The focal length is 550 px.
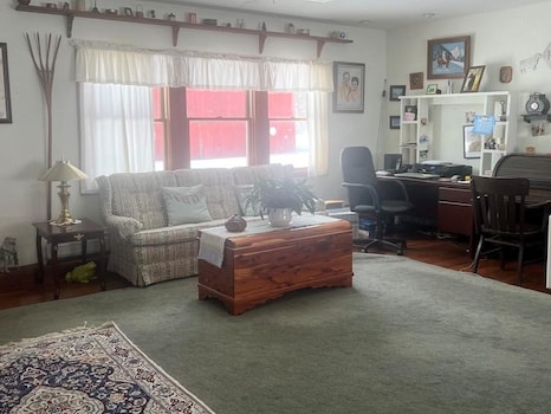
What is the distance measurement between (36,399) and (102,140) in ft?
9.06

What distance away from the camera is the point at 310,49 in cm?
622

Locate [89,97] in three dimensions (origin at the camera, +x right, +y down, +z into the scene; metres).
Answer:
(-1.66, -0.97, 4.85)

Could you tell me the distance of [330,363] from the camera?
10.0ft

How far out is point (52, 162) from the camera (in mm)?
4751

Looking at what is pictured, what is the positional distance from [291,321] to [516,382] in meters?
1.40

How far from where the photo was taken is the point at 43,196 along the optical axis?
477 cm

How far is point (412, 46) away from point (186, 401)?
17.2ft

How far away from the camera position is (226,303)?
3.84 metres

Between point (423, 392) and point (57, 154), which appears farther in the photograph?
point (57, 154)

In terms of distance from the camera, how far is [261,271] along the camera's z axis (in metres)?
3.86

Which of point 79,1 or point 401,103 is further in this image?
point 401,103

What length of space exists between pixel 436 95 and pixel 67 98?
12.6 feet

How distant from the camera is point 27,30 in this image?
14.9 feet

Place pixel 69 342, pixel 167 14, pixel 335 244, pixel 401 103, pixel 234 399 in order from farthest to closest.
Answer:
pixel 401 103 → pixel 167 14 → pixel 335 244 → pixel 69 342 → pixel 234 399

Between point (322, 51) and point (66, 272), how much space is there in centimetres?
367

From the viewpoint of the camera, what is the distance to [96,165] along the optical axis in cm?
494

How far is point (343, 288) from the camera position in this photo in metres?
4.37

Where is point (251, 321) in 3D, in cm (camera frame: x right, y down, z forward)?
(-16, 75, 368)

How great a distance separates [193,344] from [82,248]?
194cm

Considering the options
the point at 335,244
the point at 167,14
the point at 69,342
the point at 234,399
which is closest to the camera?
the point at 234,399

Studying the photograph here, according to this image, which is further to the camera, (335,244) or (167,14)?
(167,14)

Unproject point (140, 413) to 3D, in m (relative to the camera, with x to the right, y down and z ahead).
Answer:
(-0.62, 0.94, 2.56)
